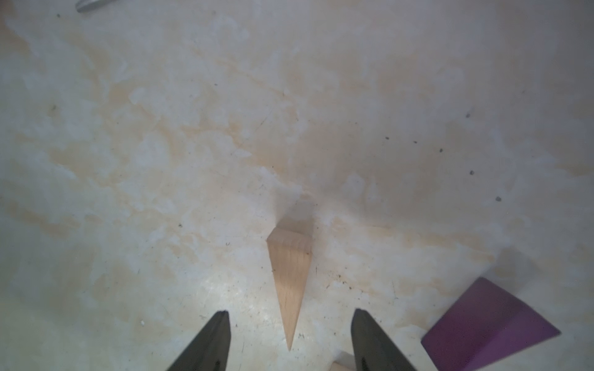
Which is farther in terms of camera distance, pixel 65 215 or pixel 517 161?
pixel 65 215

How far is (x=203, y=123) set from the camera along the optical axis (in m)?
0.144

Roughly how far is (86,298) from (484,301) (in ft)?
0.974

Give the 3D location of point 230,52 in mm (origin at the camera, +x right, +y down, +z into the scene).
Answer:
(-41, -84, 136)

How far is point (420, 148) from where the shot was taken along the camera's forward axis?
13.3cm

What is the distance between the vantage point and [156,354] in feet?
0.564

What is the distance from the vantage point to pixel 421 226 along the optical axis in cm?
13.8

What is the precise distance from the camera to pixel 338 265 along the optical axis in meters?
0.146

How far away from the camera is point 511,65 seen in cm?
12.3

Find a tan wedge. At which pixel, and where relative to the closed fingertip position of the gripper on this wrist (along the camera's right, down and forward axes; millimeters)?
(289, 273), offset (-3, -5, 28)

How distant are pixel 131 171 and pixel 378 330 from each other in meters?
0.179

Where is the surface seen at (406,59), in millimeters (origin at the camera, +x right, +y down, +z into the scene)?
(70, -75, 127)

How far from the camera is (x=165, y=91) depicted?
14.3 cm

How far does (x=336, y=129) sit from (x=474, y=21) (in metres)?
0.097

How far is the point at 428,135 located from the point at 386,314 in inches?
4.59

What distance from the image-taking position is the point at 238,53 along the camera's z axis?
0.445 feet

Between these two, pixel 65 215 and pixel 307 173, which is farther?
pixel 65 215
